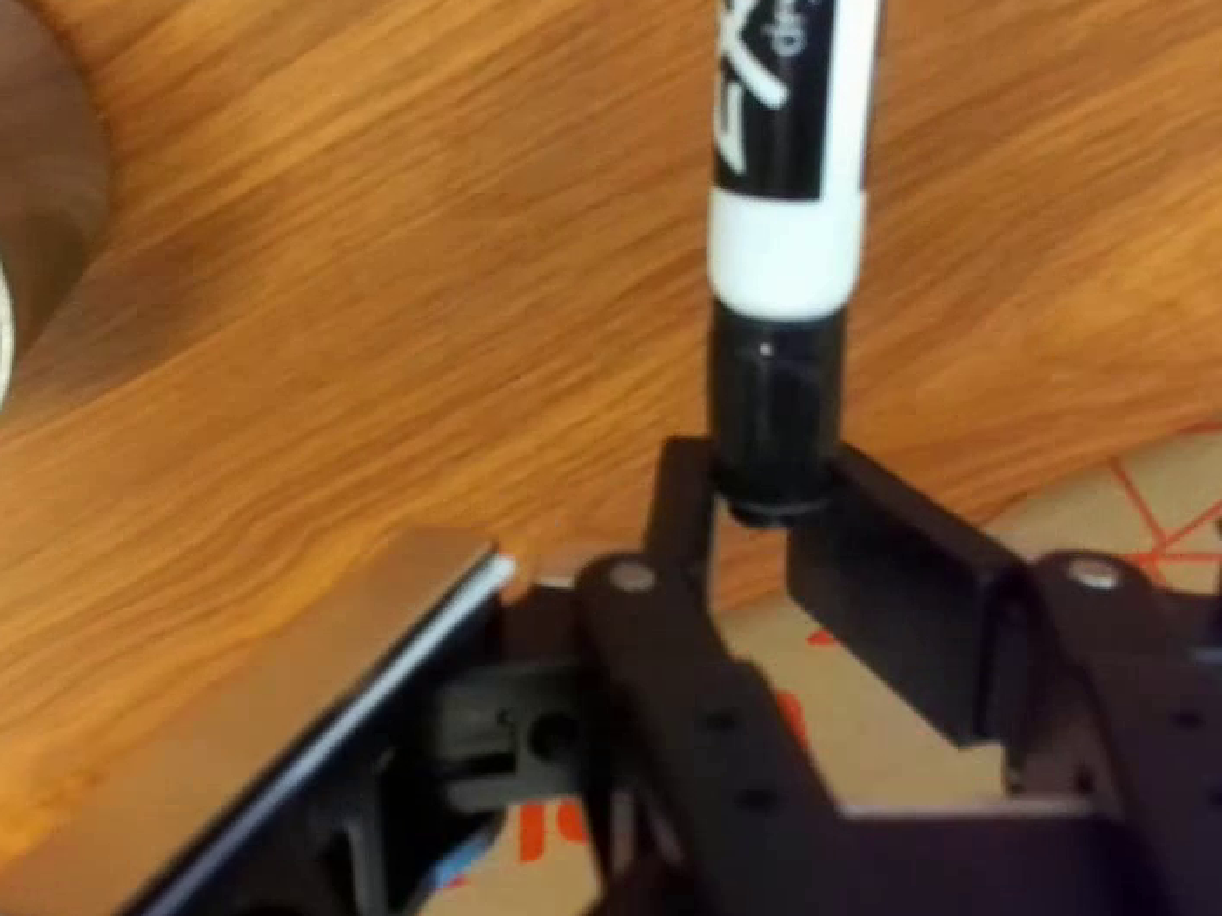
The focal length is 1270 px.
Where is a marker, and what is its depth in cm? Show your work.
Location: (791, 80)
Edge pixels: (715, 123), (866, 136)
Apparent size = sqrt((866 - 715)^2 + (136 - 123)^2) = 152 px
True size ≈ 1.6 cm
Distance = focal length * true size / apparent size = 1270 * 1.6 / 152 = 13.4 cm
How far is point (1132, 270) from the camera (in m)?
0.271
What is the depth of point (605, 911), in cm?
8.7
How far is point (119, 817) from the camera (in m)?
0.089
